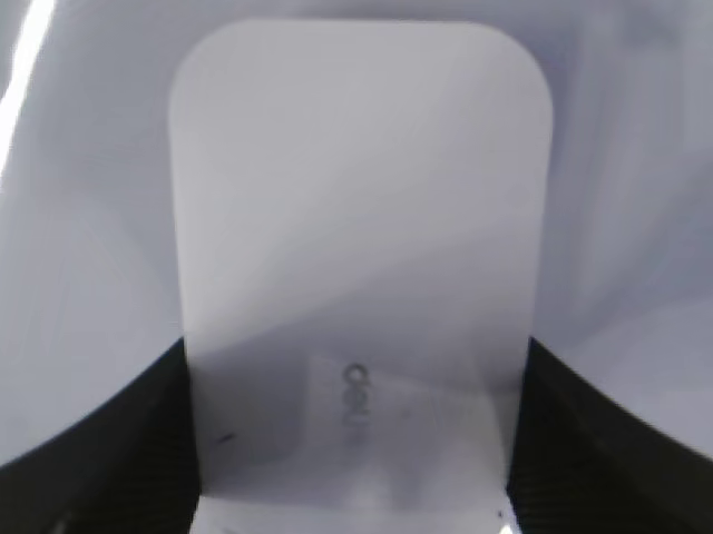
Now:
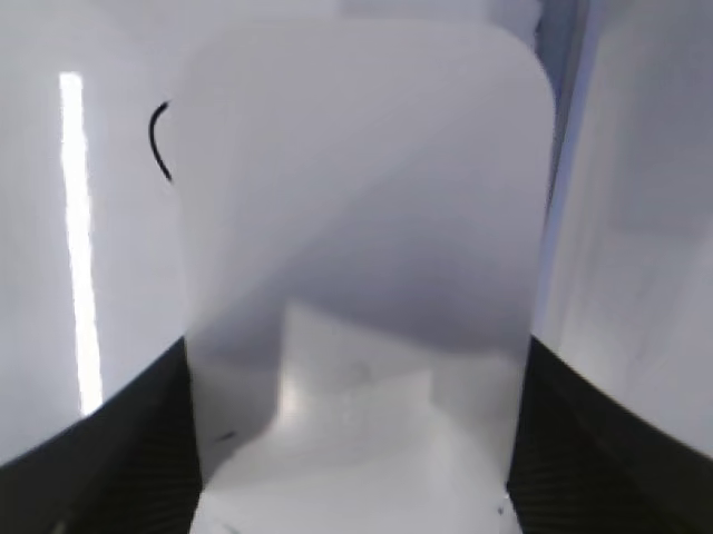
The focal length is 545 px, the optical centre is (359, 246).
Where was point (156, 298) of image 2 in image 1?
out of view
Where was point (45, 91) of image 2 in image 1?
out of view
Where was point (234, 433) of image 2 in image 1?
moved
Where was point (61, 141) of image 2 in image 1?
out of view
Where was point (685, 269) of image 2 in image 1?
out of view
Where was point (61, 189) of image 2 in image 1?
out of view
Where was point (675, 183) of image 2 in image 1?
out of view
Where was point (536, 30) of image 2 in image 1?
out of view
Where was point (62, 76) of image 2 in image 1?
out of view
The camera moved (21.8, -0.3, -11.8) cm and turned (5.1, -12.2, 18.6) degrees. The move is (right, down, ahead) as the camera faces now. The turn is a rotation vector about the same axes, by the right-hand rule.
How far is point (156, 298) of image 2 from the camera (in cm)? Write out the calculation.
In image 1: out of view, so can't triangulate
Estimated depth: about 21.6 cm
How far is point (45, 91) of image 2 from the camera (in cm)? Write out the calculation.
In image 1: out of view, so can't triangulate
Estimated depth: about 19.5 cm
